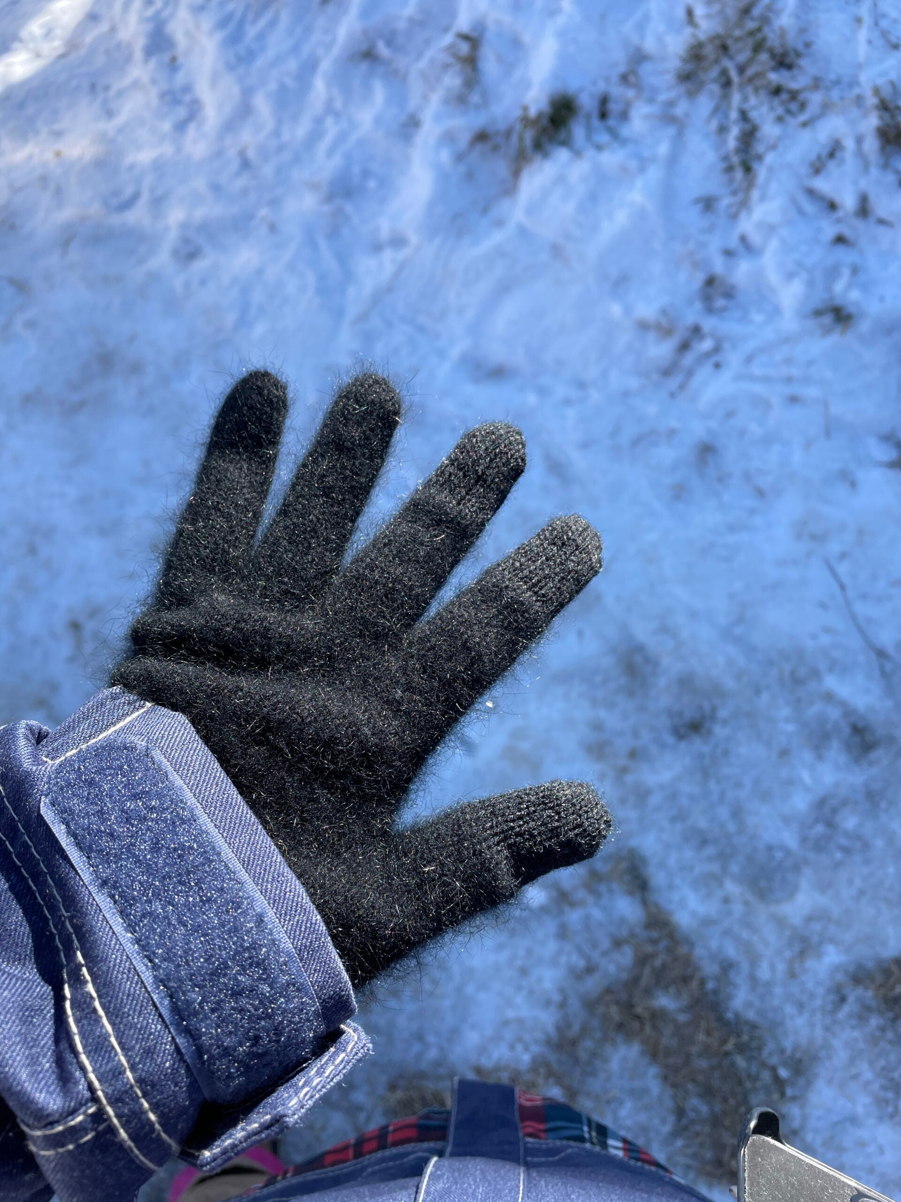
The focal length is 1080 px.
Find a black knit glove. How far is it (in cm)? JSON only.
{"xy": [358, 665], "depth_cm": 35.9}
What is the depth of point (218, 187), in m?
0.503
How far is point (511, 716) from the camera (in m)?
0.482
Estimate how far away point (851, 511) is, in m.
0.493
